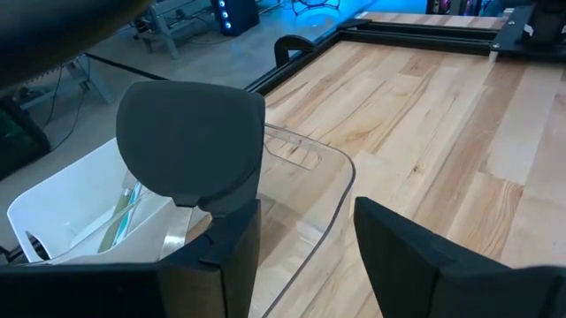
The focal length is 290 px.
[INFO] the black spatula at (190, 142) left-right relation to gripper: Left
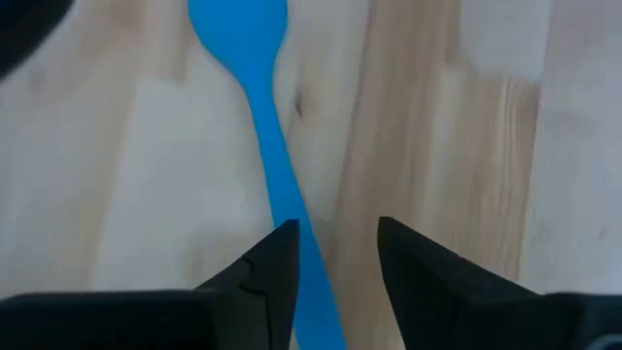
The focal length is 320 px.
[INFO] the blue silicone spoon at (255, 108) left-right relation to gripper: Left
